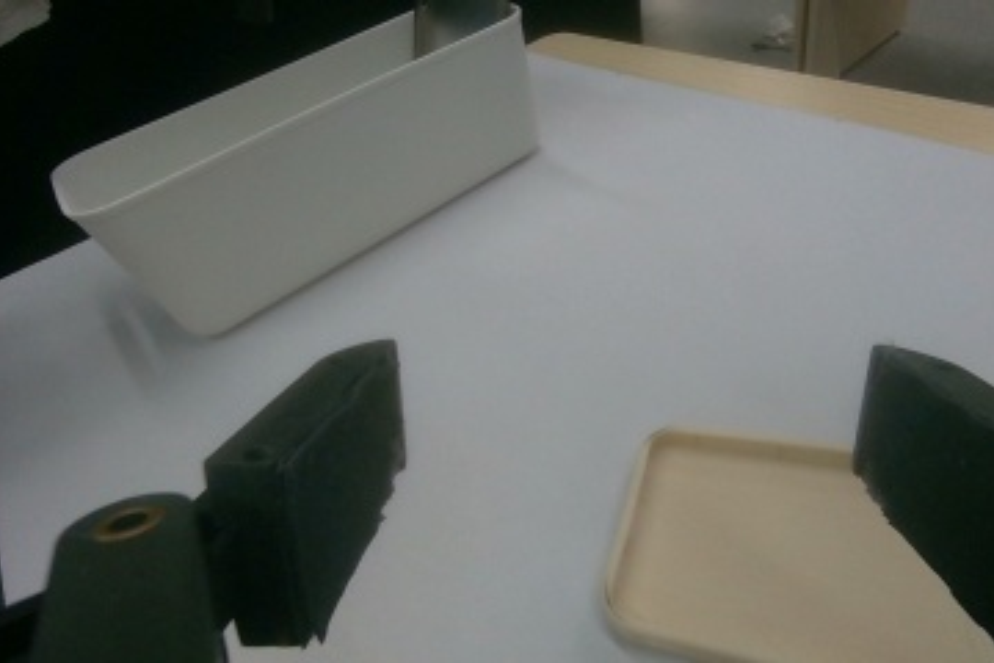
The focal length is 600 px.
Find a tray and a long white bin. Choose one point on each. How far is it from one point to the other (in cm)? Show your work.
Tray: pixel (763, 573), depth ≈ 20.2 cm
Long white bin: pixel (230, 200), depth ≈ 31.6 cm
Gap in the image plane ≈ 28.9 cm
Depth gap = 31.6 − 20.2 = 11.4 cm
Total distance = √(gap in the image plane² + depth gap²) = √(28.9² + 11.4²) = 31.1 cm
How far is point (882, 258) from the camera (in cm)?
29.7
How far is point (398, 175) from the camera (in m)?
0.37
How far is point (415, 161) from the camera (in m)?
0.38
